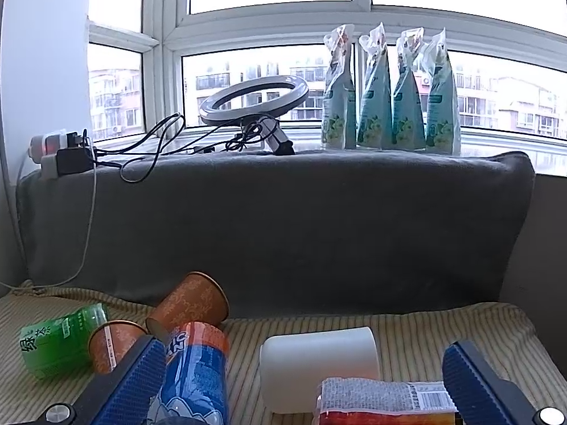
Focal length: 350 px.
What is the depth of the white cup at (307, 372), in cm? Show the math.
Actual span ≈ 10.1 cm
Endpoints: (259, 377), (380, 365)
Span in pixels = √((380 − 259)² + (377 − 365)²) = 122 px
Depth = focal length × actual span / span in pixels = 350 × 10.1 / 122 = 29.0 cm
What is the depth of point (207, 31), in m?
1.083
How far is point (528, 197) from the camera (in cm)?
42.0
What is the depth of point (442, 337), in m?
0.385
